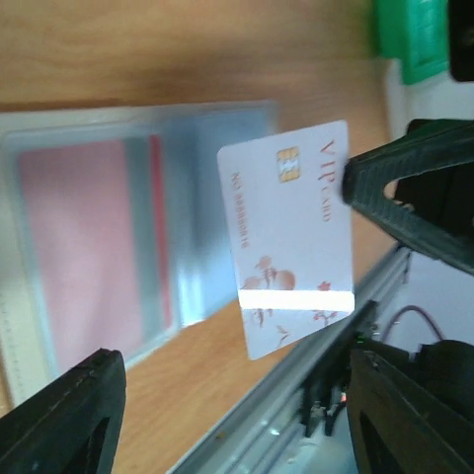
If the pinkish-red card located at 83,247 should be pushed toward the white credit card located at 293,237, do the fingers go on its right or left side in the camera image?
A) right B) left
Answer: B
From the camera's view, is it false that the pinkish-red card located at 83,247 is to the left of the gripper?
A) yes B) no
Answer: B
